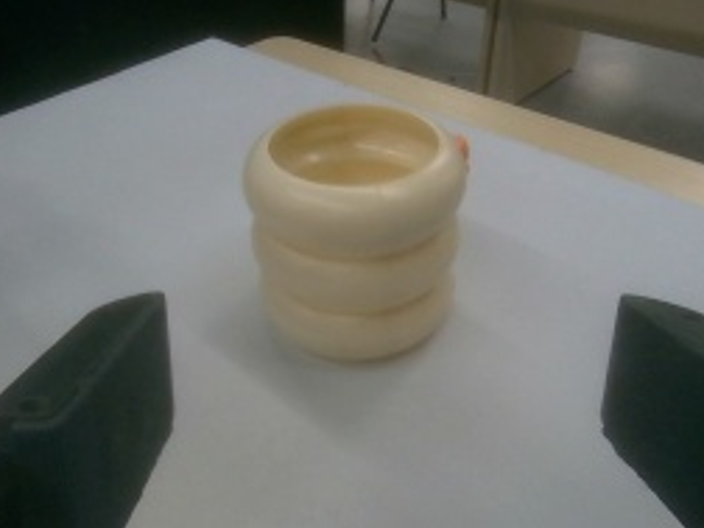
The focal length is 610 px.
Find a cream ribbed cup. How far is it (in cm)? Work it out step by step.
Pixel: (356, 169)
Endpoints: (354, 107), (354, 358)
Span in pixels = 358 - 107 = 251 px
True span ≈ 12.7 cm
Distance from the camera = focal length × true span / span in pixels = 610 × 12.7 / 251 = 30.9 cm
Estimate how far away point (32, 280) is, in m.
0.365
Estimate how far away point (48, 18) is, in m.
0.607
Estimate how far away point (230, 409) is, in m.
0.291
